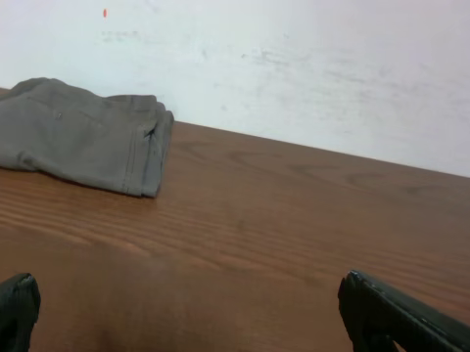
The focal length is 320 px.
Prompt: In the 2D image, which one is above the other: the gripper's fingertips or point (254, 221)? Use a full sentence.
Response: In the 2D image, point (254, 221) is above the gripper's fingertips.

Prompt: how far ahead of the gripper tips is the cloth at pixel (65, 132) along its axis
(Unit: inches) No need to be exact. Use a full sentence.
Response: The cloth at pixel (65, 132) lies ahead of the gripper tips, along the gripper axis, by 14 in.

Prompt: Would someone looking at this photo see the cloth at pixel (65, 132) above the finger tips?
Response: Yes.

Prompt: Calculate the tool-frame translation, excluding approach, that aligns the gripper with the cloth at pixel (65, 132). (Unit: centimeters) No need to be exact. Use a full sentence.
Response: Aligning the claw with the cloth at pixel (65, 132) in the gripper's own frame takes 17 cm left and 6 cm down.

